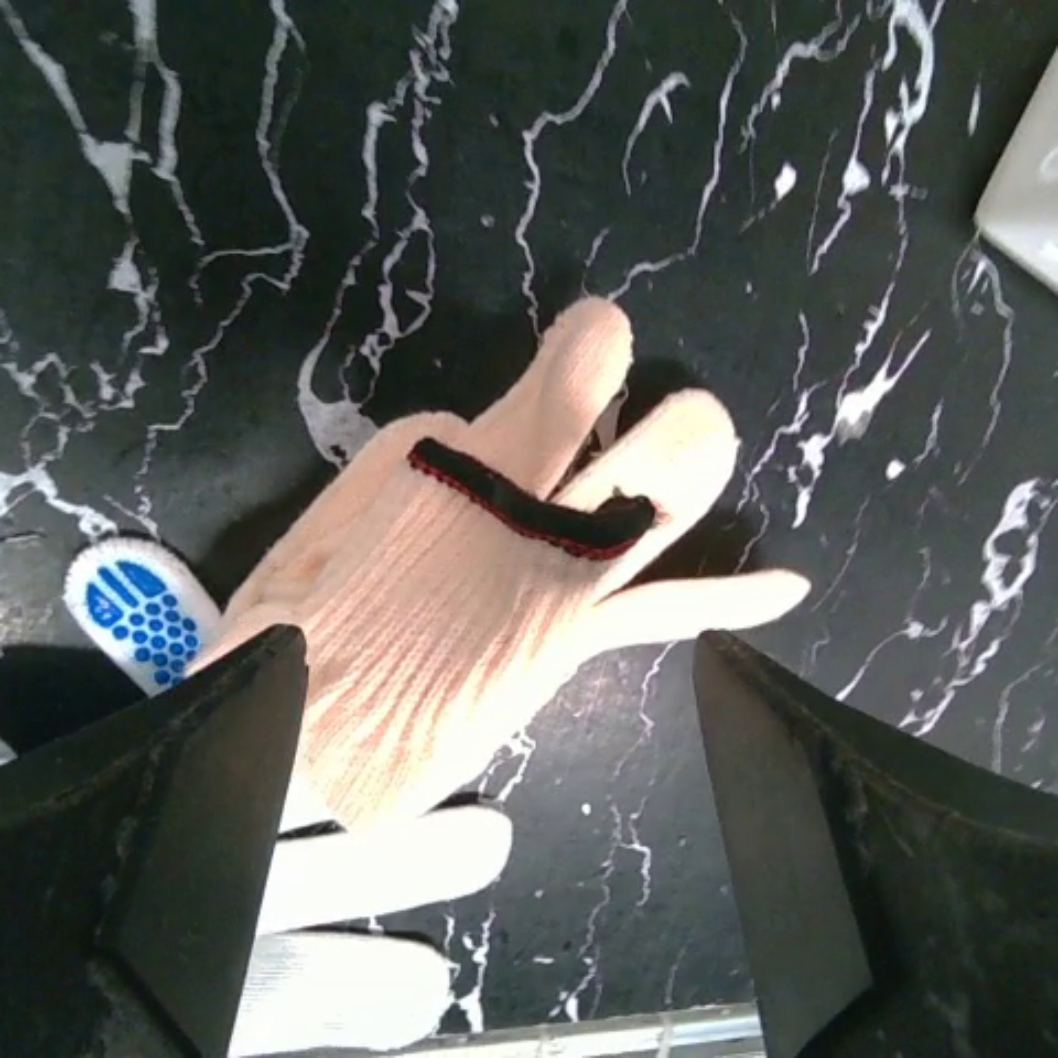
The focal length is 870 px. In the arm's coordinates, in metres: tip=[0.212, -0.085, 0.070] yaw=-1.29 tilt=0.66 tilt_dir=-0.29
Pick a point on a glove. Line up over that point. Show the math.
Glove: at (472, 583)
Going straight down, the gripper lands at: (473, 616)
Offset right in the picture ≈ 0.001 m
Offset up in the picture ≈ 0.005 m
Picture right, in the arm's axes = (cos(yaw), sin(yaw)) = (cos(-1.29), sin(-1.29)) = (0.277, -0.961)
Picture up, in the arm's axes = (-sin(yaw), cos(yaw)) = (0.961, 0.277)
Move = offset right × picture right + offset up × picture up = 0.001 × (0.277, -0.961) + 0.005 × (0.961, 0.277) = (0.005, 0.000) m
Target = tip + move = (0.212, -0.085) + (0.005, 0.000) = (0.217, -0.085) m
Distance to move = √(0.005² + 0.000²) = 0.005 m
Lined up to begin with (within 0.02 m)? 0.005 < 0.02, so yes
